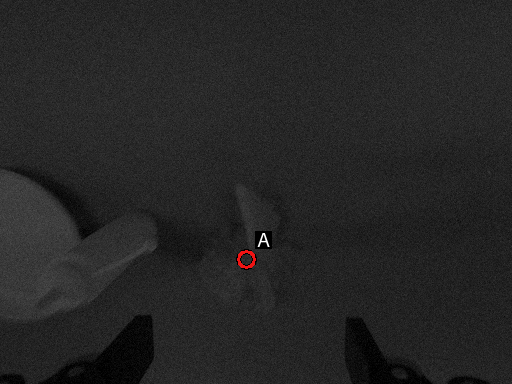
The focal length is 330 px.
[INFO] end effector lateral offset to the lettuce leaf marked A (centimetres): left by 1.9
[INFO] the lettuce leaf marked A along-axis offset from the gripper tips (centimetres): 22.3
